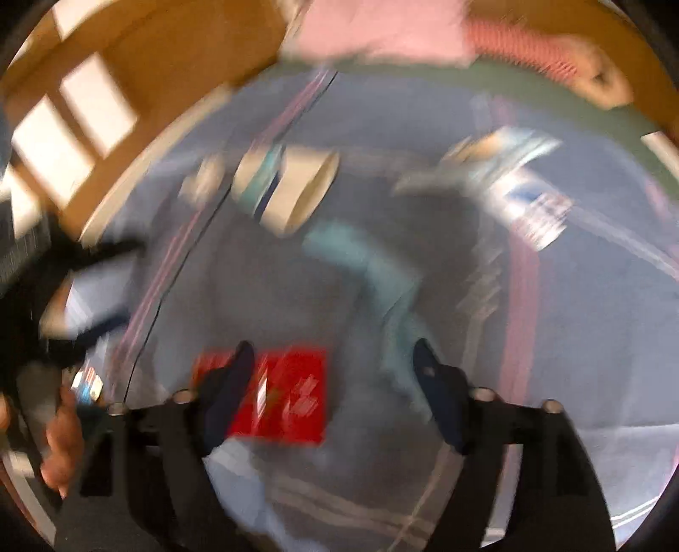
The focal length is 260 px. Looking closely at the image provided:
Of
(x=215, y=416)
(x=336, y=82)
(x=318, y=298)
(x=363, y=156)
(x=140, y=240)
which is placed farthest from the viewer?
(x=336, y=82)

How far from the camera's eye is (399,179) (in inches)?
9.99

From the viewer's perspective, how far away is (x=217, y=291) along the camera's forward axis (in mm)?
225

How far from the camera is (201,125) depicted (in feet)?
1.528

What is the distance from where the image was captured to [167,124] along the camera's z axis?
457mm

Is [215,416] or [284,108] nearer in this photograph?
[215,416]

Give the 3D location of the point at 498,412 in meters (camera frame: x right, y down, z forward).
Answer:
(0.051, 0.044, 0.063)

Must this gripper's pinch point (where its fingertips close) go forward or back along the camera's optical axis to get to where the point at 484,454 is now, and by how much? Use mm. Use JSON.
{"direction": "back", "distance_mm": 81}

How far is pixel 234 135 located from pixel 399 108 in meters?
0.278

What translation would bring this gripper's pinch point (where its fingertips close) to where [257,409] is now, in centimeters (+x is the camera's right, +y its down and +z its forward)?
(-4.7, 4.2, 0.4)

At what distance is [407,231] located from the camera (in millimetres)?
220

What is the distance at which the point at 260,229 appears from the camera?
0.253m

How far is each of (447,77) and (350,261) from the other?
1.655 ft

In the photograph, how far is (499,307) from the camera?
0.170 metres

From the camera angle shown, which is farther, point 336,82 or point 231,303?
point 336,82

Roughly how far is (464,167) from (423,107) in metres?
0.192

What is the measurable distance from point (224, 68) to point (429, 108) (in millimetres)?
613

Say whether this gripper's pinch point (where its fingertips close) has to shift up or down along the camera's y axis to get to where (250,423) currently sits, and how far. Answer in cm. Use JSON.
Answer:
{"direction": "down", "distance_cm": 5.0}

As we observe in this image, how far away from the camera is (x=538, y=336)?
0.151 metres

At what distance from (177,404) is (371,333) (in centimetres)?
13.8

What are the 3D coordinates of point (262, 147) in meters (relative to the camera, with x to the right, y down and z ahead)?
(-0.107, -0.186, 0.339)

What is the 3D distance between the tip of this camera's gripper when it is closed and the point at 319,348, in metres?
0.058

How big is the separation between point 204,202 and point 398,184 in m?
0.239

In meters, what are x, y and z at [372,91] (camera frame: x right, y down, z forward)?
(0.066, -0.337, 0.388)

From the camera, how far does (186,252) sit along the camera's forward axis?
0.261 metres

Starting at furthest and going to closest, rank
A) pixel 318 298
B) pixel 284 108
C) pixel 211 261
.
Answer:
pixel 284 108
pixel 211 261
pixel 318 298
